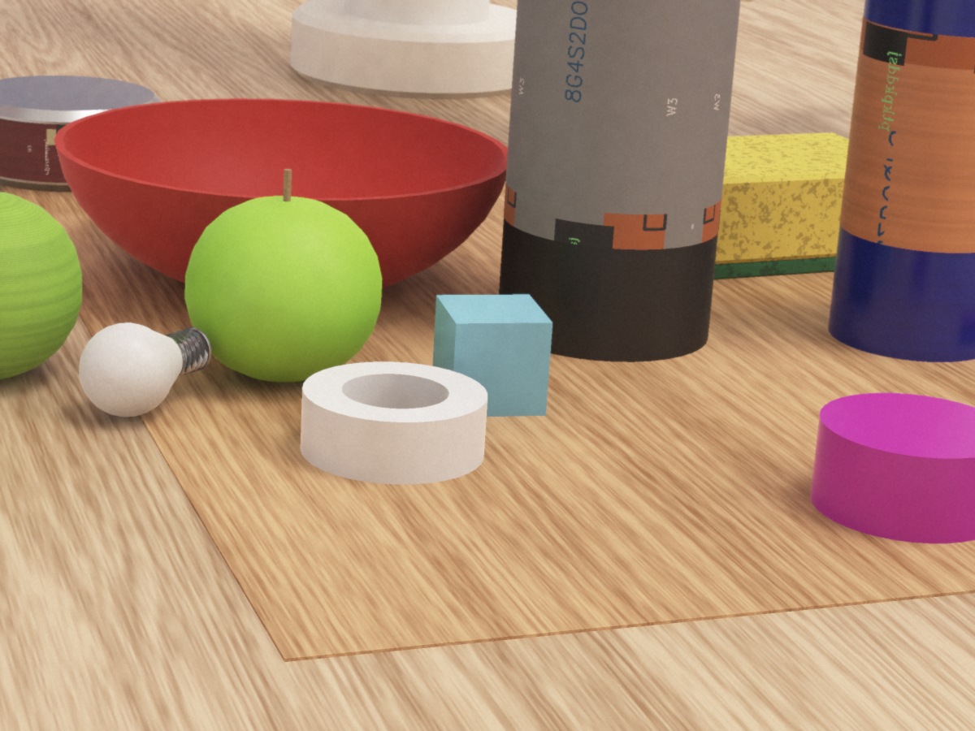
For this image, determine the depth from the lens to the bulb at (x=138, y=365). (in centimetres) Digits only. 65.6
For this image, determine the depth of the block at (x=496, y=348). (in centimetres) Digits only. 68.5
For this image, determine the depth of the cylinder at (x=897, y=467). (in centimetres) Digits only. 60.8
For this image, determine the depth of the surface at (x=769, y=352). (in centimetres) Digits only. 77.5
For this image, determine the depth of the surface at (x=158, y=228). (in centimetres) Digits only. 75.5
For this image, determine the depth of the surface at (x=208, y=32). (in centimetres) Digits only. 132.9
